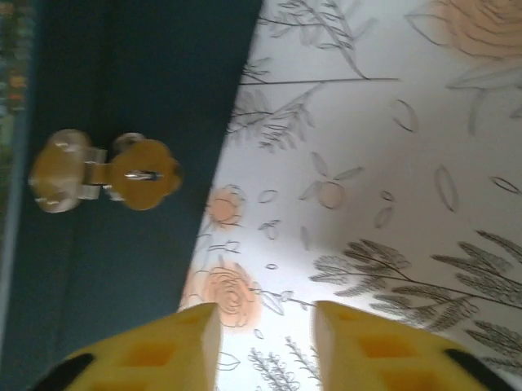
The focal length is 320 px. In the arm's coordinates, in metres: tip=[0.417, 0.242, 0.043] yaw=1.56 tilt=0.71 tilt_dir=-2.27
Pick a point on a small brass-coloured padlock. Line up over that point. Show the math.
Small brass-coloured padlock: pixel (105, 173)
Where the gripper would land: (308, 291)
Error right in the image ≈ -0.033 m
Error up in the image ≈ 0.043 m
Image right, in the arm's axes = (cos(yaw), sin(yaw)) = (cos(1.56), sin(1.56)) = (0.011, 1.000)
Image up, in the arm's axes = (-sin(yaw), cos(yaw)) = (-1.000, 0.011)
Move = error right · image right + error up · image up = -0.033 · (0.011, 1.000) + 0.043 · (-1.000, 0.011) = (-0.043, -0.033) m
Goal = tip + move = (0.417, 0.242) + (-0.043, -0.033) = (0.374, 0.209) m
Distance to move = √((-0.043)² + (-0.033)²) = 0.054 m
Already lined up (within 0.02 m)? 0.054 ≥ 0.02, so no
